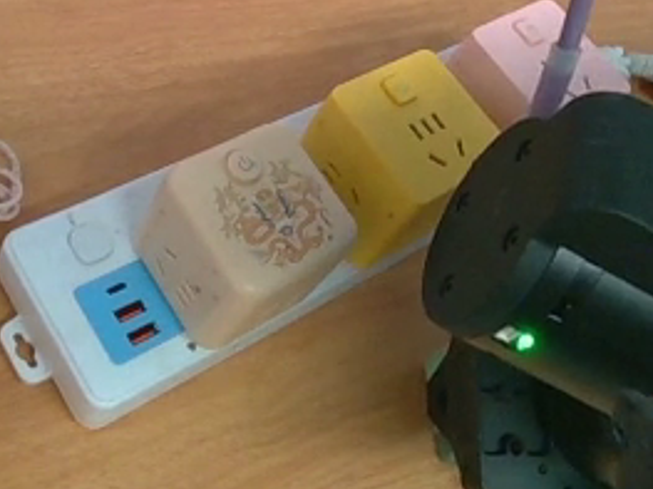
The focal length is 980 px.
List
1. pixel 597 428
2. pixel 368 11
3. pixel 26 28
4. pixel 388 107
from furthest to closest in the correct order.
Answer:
1. pixel 368 11
2. pixel 26 28
3. pixel 388 107
4. pixel 597 428

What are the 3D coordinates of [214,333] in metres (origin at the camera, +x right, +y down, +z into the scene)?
(-0.041, 0.032, 0.361)

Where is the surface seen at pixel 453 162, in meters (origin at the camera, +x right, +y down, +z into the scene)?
(0.049, -0.033, 0.388)

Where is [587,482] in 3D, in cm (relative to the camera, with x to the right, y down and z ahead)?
(8.0, 7.3, 33.0)

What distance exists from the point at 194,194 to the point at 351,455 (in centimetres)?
14.0

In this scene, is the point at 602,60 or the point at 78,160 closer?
the point at 78,160

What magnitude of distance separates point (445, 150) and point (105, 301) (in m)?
0.145

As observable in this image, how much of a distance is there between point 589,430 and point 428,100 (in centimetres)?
14.7

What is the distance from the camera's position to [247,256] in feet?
1.092

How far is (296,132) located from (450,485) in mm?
162

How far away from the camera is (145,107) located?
0.450 meters

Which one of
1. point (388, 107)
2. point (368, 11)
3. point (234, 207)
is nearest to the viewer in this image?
point (234, 207)

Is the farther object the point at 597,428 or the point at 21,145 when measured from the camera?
the point at 21,145

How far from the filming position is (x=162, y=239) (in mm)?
356

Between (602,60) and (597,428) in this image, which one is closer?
(597,428)

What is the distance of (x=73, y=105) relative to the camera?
0.435 meters

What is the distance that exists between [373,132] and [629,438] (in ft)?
0.947

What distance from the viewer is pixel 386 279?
1.512 ft

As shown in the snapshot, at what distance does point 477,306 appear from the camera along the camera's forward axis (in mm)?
234

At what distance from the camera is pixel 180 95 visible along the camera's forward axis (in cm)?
46.2

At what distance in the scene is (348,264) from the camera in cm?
42.1

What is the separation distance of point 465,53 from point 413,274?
106 millimetres

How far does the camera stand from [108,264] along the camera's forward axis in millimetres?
375
